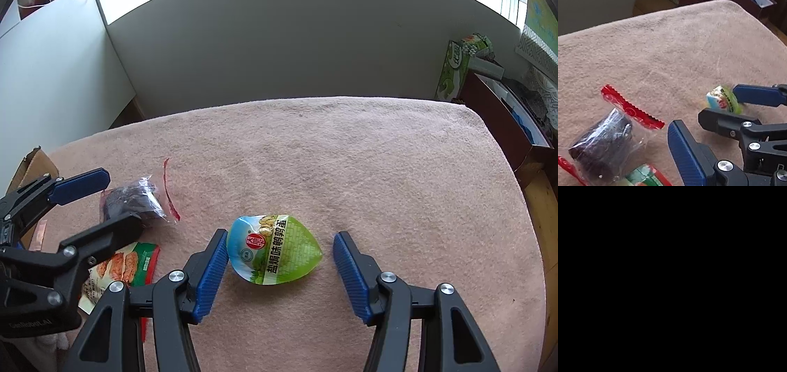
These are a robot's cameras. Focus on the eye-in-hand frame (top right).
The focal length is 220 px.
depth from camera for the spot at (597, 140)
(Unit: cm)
11.6 cm
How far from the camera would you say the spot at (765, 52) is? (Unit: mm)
309 mm
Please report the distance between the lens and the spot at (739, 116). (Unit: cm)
15.7 cm
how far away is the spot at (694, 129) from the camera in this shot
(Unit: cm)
18.6 cm
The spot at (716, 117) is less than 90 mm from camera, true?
nope
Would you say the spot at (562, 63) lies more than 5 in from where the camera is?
yep
